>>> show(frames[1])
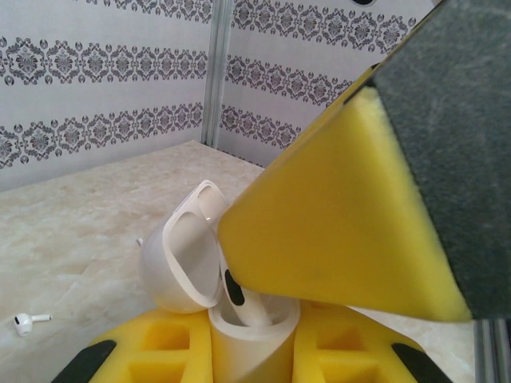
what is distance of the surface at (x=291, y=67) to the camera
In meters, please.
0.754 m
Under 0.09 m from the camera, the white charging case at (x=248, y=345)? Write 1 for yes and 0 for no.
1
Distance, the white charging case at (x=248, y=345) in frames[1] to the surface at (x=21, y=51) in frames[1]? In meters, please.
0.611 m
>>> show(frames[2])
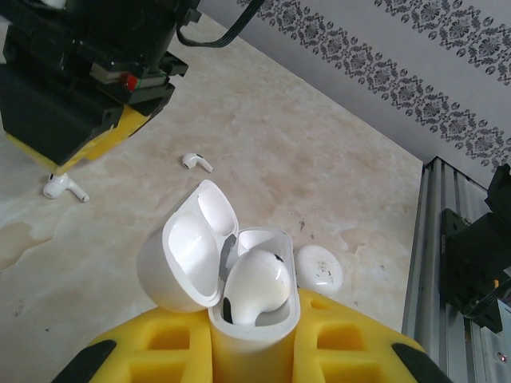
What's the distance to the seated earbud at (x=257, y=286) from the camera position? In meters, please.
0.069 m
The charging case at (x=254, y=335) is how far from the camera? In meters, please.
0.065 m
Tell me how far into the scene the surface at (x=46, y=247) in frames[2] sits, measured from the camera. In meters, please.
0.209 m
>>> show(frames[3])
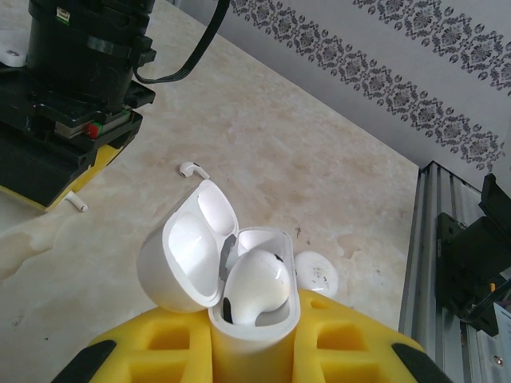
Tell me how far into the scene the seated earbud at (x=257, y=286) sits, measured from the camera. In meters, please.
0.069 m
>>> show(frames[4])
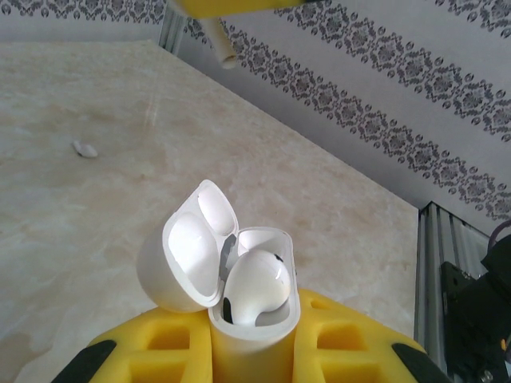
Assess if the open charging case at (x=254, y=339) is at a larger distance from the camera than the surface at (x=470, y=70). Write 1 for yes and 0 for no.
0
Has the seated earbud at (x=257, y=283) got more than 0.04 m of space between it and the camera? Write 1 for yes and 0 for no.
1
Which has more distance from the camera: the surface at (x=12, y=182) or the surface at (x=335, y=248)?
The surface at (x=335, y=248)
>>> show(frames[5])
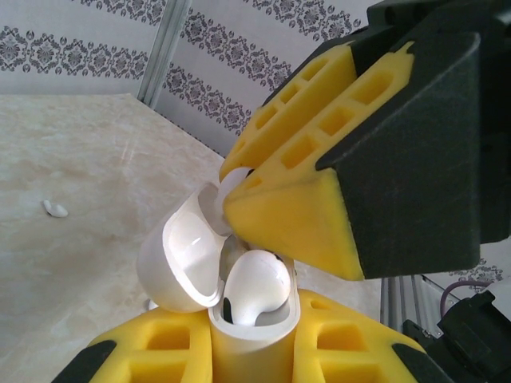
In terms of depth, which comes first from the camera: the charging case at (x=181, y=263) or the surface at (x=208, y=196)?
The charging case at (x=181, y=263)
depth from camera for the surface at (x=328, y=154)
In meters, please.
0.070 m
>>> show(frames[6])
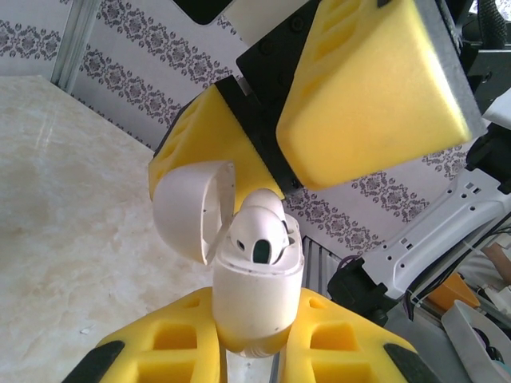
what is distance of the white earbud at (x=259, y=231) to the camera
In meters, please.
0.068 m
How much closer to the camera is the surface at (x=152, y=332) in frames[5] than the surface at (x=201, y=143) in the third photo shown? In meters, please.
0.310 m
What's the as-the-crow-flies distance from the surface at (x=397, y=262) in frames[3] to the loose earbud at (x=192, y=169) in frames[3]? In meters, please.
0.260 m
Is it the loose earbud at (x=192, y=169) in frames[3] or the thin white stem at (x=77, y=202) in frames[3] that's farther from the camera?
The loose earbud
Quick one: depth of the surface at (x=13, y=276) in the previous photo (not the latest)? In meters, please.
0.283 m
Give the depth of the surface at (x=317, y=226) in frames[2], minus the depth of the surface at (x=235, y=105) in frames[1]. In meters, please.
-0.534 m
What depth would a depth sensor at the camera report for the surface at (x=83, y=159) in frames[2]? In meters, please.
0.272 m
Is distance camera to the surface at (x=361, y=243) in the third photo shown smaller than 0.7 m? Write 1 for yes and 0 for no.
1
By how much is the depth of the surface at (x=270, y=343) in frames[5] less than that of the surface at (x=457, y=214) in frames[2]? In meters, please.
0.424 m
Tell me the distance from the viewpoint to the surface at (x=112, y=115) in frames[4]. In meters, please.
0.448 m
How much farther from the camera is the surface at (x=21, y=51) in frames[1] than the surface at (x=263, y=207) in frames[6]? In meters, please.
0.414 m
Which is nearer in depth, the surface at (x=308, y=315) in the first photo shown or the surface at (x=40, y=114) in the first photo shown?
The surface at (x=308, y=315) in the first photo shown
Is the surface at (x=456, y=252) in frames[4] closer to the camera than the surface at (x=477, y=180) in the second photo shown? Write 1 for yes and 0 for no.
1
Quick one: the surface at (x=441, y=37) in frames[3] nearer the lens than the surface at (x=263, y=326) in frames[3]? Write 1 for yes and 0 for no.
0
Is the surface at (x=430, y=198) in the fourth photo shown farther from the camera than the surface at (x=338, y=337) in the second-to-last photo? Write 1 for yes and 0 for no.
1
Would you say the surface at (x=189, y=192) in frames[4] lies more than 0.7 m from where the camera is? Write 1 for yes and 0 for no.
0
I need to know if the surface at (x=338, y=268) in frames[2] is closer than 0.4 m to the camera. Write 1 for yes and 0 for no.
1
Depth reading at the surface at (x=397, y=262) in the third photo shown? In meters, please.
0.368 m
